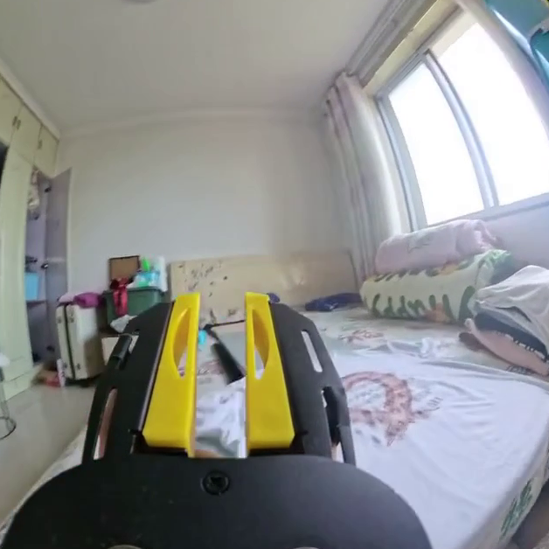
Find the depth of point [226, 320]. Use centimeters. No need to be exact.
Around 278 centimeters.

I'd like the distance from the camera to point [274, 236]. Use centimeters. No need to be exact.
I'd say 378 centimeters.

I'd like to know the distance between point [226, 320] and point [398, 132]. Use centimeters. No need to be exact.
My estimate is 358 centimeters.

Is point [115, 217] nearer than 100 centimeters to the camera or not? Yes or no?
no

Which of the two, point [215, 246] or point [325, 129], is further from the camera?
Point [325, 129] is more distant.

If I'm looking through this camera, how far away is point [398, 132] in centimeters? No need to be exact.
I'd estimate 311 centimeters.

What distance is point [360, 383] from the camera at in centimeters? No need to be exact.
Looks like 83 centimeters.

